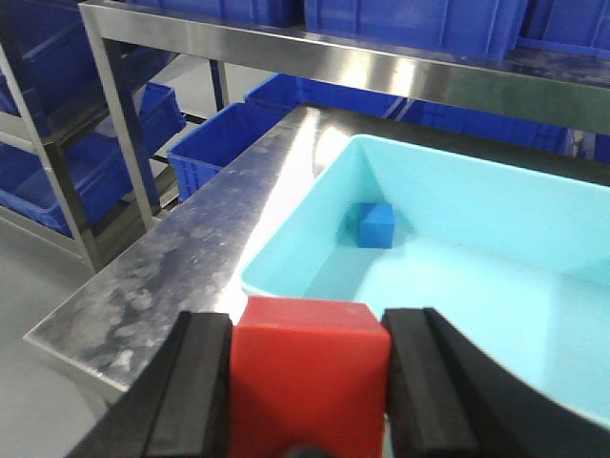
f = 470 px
[request] From the camera's point of view, which is nearer: the point at column 64, row 283 or the bench near column 163, row 276?
(a) the bench near column 163, row 276 (b) the point at column 64, row 283
[reply] (a) the bench near column 163, row 276
[request] I'd like the distance from the camera to the red cube near column 307, row 364.
(a) 9.7 centimeters (b) 15.0 centimeters (c) 23.1 centimeters
[reply] (a) 9.7 centimeters
[request] whats closer to the camera the point at column 503, row 95 or the point at column 414, row 182
(a) the point at column 503, row 95 (b) the point at column 414, row 182
[reply] (b) the point at column 414, row 182
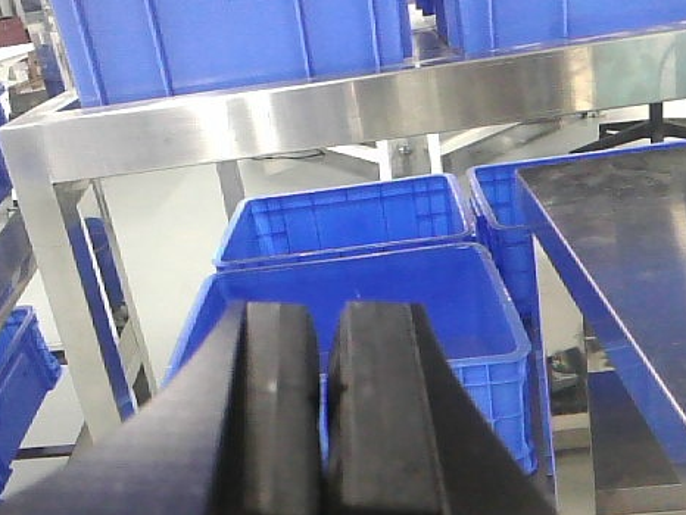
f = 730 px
[request] From the camera's point of view, which is nearer: the point at column 224, row 0 or the steel table near column 685, row 253?
(a) the steel table near column 685, row 253 (b) the point at column 224, row 0
[reply] (a) the steel table near column 685, row 253
[request] I'd like the distance from the camera to the point at column 389, row 434.
(a) 26.1 centimeters (b) 15.0 centimeters (c) 8.6 centimeters (d) 45.4 centimeters
[reply] (c) 8.6 centimeters
[request] whats closer to the camera the point at column 131, row 112 or the point at column 448, row 450
(a) the point at column 131, row 112 (b) the point at column 448, row 450
[reply] (b) the point at column 448, row 450
